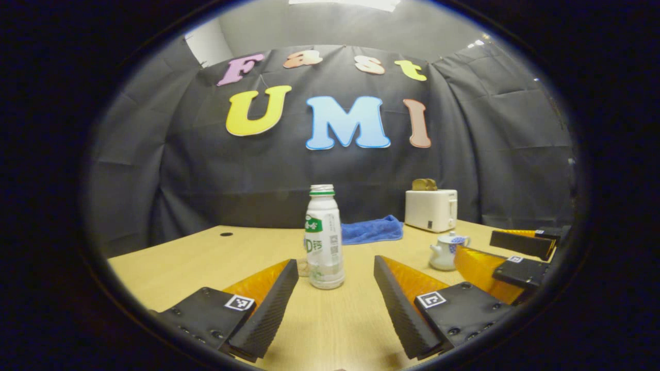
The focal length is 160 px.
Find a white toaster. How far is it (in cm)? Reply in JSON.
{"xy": [431, 205], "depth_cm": 53.6}
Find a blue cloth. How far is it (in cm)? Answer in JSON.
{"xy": [381, 230], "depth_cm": 56.2}
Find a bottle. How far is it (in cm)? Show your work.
Position in the image: (324, 255)
Edge pixels: (305, 238), (341, 235)
Apparent size = sqrt((341 - 305)^2 + (238 - 235)^2) = 36 px
Actual size: about 5.7 cm
Distance = focal length * actual size / apparent size = 160 * 5.7 / 36 = 25.3 cm
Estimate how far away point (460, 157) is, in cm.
75.6
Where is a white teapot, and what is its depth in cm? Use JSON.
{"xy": [443, 255], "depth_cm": 25.1}
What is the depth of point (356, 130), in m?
0.702
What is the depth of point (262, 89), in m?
0.704
